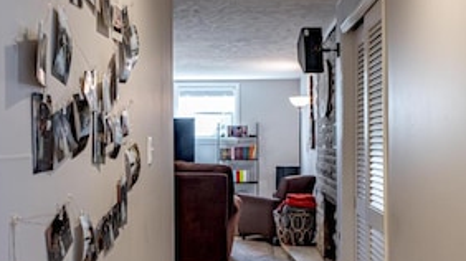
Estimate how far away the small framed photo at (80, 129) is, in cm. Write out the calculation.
Endpoints: (76, 93), (80, 154)
True span ≈ 13.3 cm
Span in the image = √((80 - 76)² + (154 - 93)²) = 61 px
Focal length ≈ 560 px
Distance = focal length · true span / span in the image = 560 · 13.3 / 61 = 122.1 cm
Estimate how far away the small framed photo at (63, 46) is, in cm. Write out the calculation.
Endpoints: (63, 12), (60, 82)
True span ≈ 13.8 cm
Span in the image = √((63 - 60)² + (82 - 12)²) = 70 px
Distance = focal length · true span / span in the image = 560 · 13.8 / 70 = 110.4 cm
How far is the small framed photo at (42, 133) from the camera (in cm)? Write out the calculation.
Endpoints: (41, 93), (44, 172)
True span ≈ 14.5 cm
Span in the image = √((44 - 41)² + (172 - 93)²) = 79 px
Distance = focal length · true span / span in the image = 560 · 14.5 / 79 = 102.8 cm
